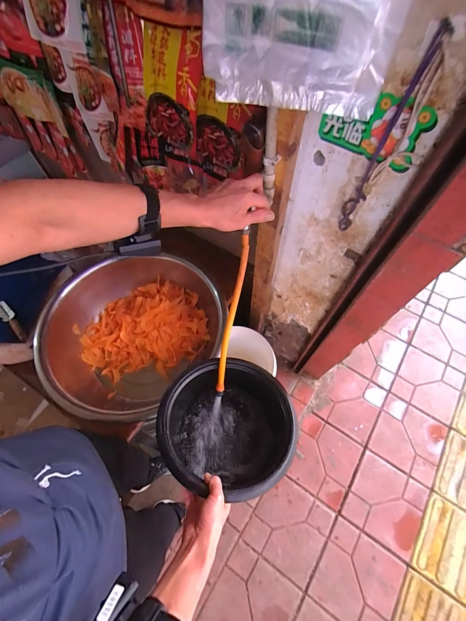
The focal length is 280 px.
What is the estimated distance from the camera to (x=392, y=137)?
0.434 metres

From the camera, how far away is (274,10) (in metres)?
0.331

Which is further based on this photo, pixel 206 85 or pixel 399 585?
pixel 399 585

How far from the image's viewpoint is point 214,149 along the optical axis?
67.2 cm

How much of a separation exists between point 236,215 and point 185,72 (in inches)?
14.42

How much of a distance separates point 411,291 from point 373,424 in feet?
2.929

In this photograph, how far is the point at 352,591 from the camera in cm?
102.5

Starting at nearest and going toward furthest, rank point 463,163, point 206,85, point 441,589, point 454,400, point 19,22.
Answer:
point 463,163 → point 206,85 → point 19,22 → point 441,589 → point 454,400

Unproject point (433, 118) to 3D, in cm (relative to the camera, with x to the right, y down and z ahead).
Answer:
(28.1, -27.0, 39.3)

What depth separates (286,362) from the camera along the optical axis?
1380 millimetres

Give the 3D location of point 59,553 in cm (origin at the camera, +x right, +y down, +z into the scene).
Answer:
(-20.7, 29.0, 33.4)

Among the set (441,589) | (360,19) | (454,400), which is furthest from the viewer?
(454,400)

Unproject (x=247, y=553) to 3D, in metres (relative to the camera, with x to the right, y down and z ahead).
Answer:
(0.057, 0.936, 1.077)

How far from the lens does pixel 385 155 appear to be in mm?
458

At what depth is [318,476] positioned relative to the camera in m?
1.194

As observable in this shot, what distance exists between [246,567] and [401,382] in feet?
3.385

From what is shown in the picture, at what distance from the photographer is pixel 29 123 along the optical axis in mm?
1184

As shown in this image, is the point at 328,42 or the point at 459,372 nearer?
the point at 328,42

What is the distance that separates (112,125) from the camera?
0.912 meters

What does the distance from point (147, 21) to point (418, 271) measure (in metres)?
0.727

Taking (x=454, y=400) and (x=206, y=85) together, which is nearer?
(x=206, y=85)

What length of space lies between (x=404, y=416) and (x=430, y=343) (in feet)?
1.355

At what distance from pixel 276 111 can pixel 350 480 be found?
1344 mm
